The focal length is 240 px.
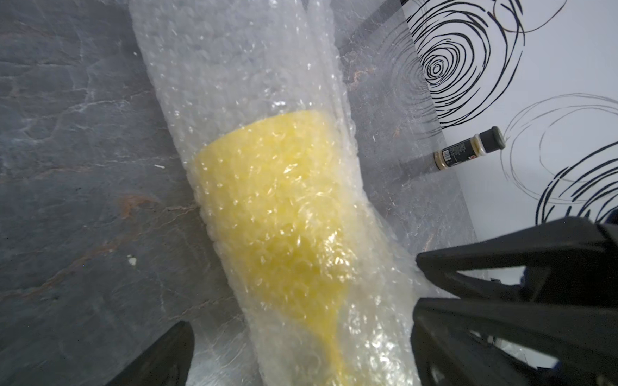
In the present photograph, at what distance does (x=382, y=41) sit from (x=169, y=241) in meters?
0.437

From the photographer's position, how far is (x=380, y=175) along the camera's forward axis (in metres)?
0.306

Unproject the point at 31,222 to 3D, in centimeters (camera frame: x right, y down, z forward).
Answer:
(-11.8, 1.2, 9.5)

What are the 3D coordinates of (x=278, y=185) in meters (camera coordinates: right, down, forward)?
(-0.015, -0.003, 0.115)

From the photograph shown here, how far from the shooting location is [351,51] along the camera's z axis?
0.319 metres

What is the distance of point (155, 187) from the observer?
0.424 ft

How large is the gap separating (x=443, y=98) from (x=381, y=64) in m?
0.348

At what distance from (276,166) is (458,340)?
96 millimetres

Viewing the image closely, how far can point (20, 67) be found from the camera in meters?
0.102

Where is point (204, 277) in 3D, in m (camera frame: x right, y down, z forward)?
(-0.062, 0.047, 0.138)

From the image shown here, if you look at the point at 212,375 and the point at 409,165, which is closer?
the point at 212,375

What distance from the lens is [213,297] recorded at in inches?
5.49

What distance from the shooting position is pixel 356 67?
32.2 cm

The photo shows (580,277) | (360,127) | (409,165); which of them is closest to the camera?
(580,277)

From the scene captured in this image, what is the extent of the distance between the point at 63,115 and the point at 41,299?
0.257ft

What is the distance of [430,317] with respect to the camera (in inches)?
4.99

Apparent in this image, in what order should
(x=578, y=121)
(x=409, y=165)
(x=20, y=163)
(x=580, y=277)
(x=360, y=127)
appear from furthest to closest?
(x=578, y=121) → (x=409, y=165) → (x=360, y=127) → (x=580, y=277) → (x=20, y=163)

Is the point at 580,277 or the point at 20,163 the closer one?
the point at 20,163

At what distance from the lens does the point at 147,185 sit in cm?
12.7

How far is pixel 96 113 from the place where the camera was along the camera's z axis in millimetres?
118

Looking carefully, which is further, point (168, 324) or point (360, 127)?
point (360, 127)

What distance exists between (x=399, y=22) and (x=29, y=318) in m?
0.621

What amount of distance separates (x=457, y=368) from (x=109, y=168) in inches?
6.43
